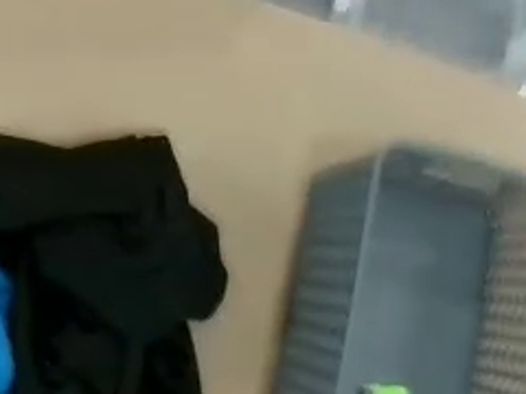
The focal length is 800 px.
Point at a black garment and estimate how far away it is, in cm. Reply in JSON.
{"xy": [110, 257], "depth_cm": 52.8}
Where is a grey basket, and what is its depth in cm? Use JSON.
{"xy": [430, 274], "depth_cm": 72.2}
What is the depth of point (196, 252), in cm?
55.2
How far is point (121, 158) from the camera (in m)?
0.551
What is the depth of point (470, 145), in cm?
74.2
